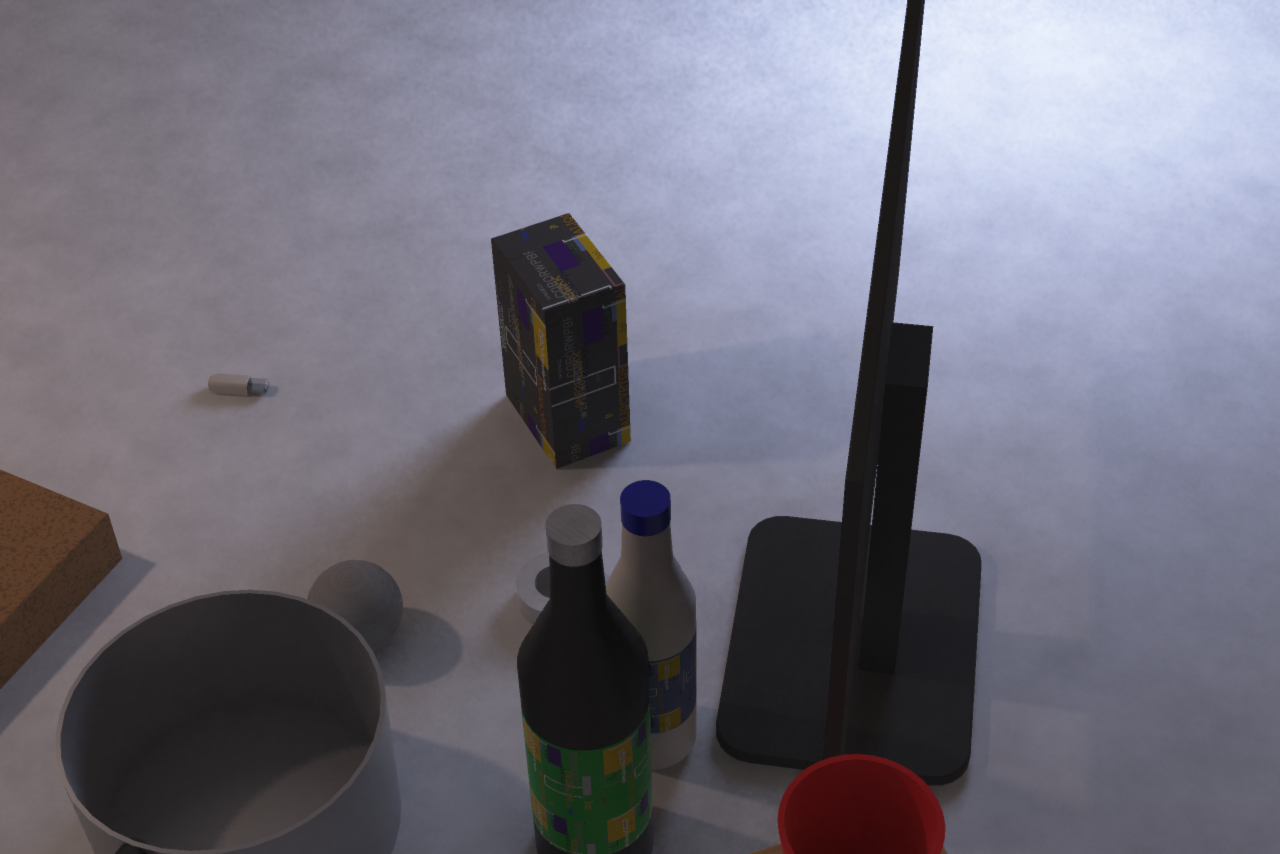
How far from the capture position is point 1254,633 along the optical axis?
134.7cm

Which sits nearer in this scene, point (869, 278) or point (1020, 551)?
point (1020, 551)

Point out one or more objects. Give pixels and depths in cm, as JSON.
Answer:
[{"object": "bottle", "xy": [659, 616], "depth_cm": 117.4}, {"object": "box", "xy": [563, 339], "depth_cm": 138.9}]

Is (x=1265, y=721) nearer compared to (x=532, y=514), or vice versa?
(x=1265, y=721)

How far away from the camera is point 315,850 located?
1.139 meters

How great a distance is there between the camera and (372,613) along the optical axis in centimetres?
130.8

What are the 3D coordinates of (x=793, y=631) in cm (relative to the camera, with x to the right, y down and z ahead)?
(10.7, 14.3, 134.4)

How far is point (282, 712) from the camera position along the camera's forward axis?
1.311 meters

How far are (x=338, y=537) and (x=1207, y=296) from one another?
2.442ft

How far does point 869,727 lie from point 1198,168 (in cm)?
71.2

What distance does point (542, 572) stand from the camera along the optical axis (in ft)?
4.529

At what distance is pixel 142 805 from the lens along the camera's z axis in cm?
125.9

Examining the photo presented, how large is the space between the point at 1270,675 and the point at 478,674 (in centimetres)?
54.6

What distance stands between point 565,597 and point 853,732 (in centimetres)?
31.8

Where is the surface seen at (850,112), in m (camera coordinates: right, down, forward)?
(0.197, -0.295, 1.800)

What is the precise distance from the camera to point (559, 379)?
4.637 ft

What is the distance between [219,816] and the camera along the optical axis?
1.252 meters

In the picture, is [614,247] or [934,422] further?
[614,247]
